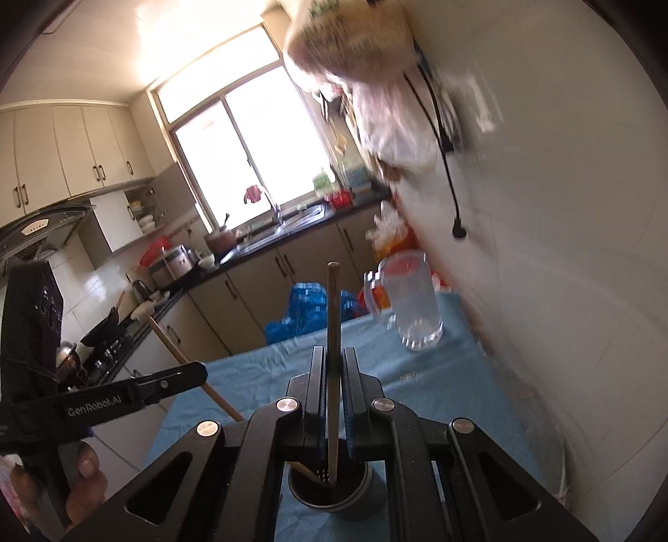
Input: Of the two, the grey holder near (355, 506) and the spot at pixel (264, 111), which one is farther back?
Output: the spot at pixel (264, 111)
Input: I want to know how far the spot at pixel (225, 334) is from the camera.
Output: about 1.69 m
Input: Which is the far one, the spot at pixel (306, 422) or the spot at pixel (189, 142)?
Output: the spot at pixel (189, 142)
Input: How far does the camera sit from the spot at pixel (158, 294)?
Output: about 1.49 m
Input: Would you say the spot at pixel (229, 193) or the spot at pixel (384, 258) is farther from the camera?
Output: the spot at pixel (229, 193)
